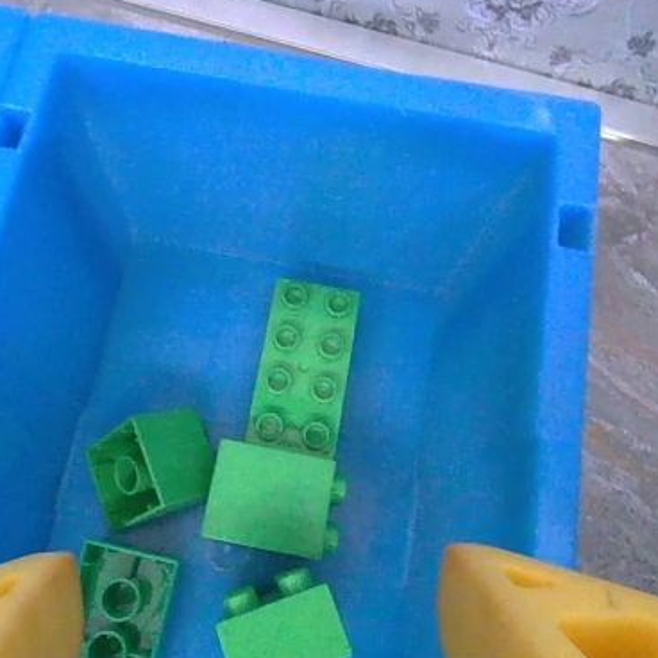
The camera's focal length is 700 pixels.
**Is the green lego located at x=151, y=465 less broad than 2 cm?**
No.

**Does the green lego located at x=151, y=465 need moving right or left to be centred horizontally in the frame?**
Right.

